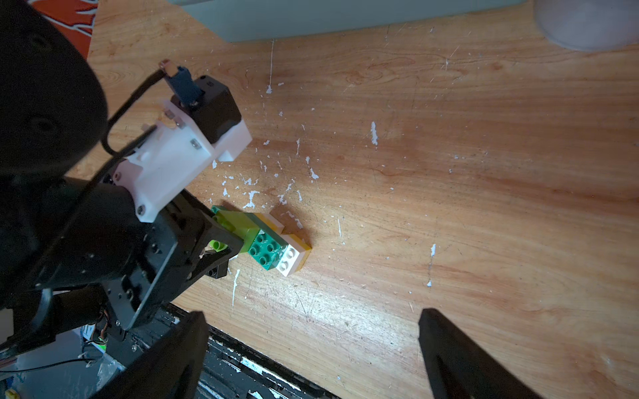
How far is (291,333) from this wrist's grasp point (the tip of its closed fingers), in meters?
0.227

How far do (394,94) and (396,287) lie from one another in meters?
0.209

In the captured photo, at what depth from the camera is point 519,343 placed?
0.670 feet

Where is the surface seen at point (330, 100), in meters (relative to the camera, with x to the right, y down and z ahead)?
(0.024, -0.118, 0.299)

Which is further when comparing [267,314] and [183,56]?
[183,56]

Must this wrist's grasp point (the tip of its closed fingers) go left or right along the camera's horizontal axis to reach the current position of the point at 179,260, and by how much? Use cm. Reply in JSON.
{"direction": "left", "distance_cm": 9.3}

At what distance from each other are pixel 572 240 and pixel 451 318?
123 mm

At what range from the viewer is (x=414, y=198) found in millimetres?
249

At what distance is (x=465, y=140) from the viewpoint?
236 millimetres

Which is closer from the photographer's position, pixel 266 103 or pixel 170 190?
pixel 170 190

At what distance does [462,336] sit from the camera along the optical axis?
75mm

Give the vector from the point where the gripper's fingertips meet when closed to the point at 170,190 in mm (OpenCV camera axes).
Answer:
(-96, -53, 55)

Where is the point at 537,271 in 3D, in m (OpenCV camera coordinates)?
(0.206, 0.066, 0.204)

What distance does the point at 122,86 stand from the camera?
0.487m

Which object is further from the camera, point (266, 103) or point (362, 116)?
point (266, 103)

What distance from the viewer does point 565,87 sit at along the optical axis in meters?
0.209

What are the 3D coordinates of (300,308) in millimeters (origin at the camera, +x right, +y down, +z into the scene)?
(-16, 136, 287)

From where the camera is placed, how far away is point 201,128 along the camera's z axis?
160 millimetres

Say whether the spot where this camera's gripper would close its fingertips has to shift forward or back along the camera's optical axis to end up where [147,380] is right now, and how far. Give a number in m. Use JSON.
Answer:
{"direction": "back", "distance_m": 0.031}

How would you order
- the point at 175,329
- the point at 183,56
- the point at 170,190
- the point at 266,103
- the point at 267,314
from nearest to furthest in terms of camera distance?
the point at 175,329 < the point at 170,190 < the point at 267,314 < the point at 266,103 < the point at 183,56

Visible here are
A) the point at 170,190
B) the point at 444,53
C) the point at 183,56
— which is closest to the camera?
the point at 170,190

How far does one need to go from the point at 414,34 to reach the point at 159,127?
28.7 cm

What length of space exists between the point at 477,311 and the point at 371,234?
11.9 cm

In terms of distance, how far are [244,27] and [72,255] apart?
325 millimetres

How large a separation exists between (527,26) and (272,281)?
390 millimetres

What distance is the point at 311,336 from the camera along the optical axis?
0.277 m

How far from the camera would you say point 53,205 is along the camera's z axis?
0.115m
